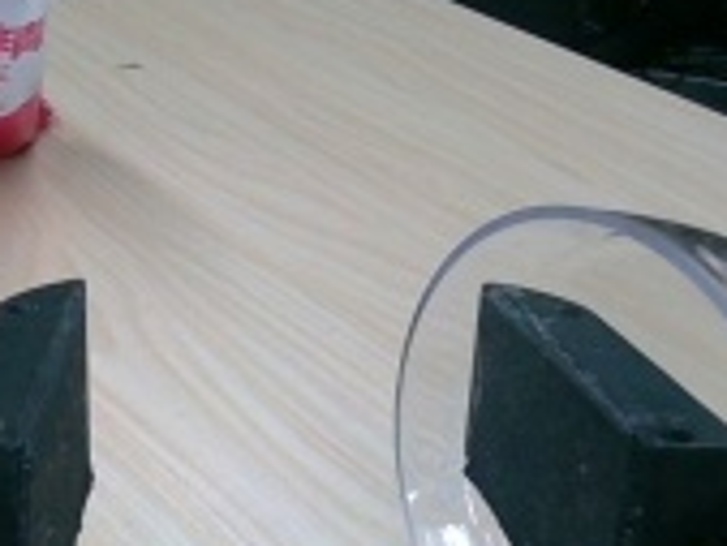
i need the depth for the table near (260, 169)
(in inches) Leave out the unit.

18.0

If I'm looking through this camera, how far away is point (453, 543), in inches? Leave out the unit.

6.6

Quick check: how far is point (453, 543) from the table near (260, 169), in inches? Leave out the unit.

12.3

